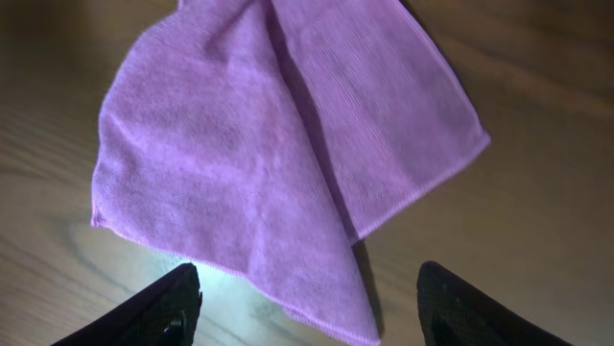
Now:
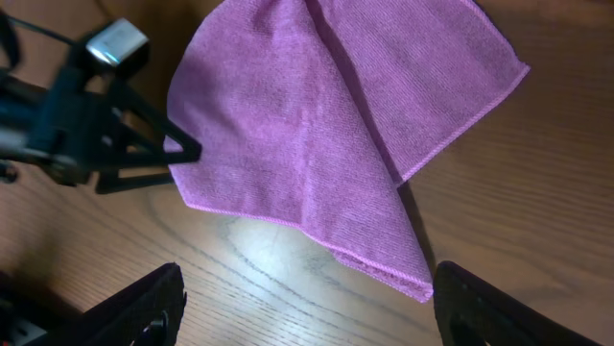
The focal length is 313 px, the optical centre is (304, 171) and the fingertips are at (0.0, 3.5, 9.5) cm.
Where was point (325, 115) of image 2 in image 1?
[283, 169]
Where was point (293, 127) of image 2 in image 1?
[245, 172]
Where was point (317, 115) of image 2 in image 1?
[273, 167]
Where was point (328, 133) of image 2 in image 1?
[285, 189]
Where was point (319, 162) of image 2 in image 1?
[273, 218]
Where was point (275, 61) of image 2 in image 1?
[230, 94]
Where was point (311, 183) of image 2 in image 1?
[262, 236]
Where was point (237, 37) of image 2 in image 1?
[185, 63]
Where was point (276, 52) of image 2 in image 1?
[231, 83]
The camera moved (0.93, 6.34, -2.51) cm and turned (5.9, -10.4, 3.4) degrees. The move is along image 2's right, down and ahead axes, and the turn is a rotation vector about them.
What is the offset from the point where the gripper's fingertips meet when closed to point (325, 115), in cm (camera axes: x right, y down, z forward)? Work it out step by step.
Same point in image 1: (283, 169)
Lens distortion: small
Without the rotation = (283, 169) rotated by (-5.9, 10.4, -3.4) degrees = (341, 201)
Disparity in y = 201 − 115 = 86 px
Pixels from centre = 201 − 171 = 30 px
Depth = (focal length × move down − pixels from centre × move ahead) / disparity = (313 × 6.34 − 30 × (-2.51)) / 86 = (1984.42 − (-75.3)) / 86 = 2059.72 / 86 = 24.0 cm
Right of the camera = (x − centre x) × depth / focal length = (325 − 304) × 24.0 / 313 = 1.6 cm
Down from the camera = (y − centre y) × depth / focal length = (115 − 171) × 24.0 / 313 = -4.3 cm
From the fingertips = (right, down, depth) − fingertips = (1.6, -4.3, 24.0) − (0.0, 3.5, 9.5) = (1.6, -7.8, 14.5) cm
Between the fingers? no
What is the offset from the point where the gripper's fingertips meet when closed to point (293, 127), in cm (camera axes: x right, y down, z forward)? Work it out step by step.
Same point in image 1: (245, 172)
Lens distortion: small
Without the rotation = (245, 172) rotated by (-5.9, 10.4, -3.4) degrees = (303, 206)
Disparity in y = 206 − 127 = 79 px
Pixels from centre = 206 − 171 = 35 px
Depth = (focal length × move down − pixels from centre × move ahead) / disparity = (313 × 6.34 − 35 × (-2.51)) / 79 = (1984.42 − (-87.85)) / 79 = 2072.27 / 79 = 26.2 cm
Right of the camera = (x − centre x) × depth / focal length = (293 − 304) × 26.2 / 313 = -0.9 cm
Down from the camera = (y − centre y) × depth / focal length = (127 − 171) × 26.2 / 313 = -3.7 cm
From the fingertips = (right, down, depth) − fingertips = (-0.9, -3.7, 26.2) − (0.0, 3.5, 9.5) = (-0.9, -7.2, 16.7) cm
Between the fingers? no
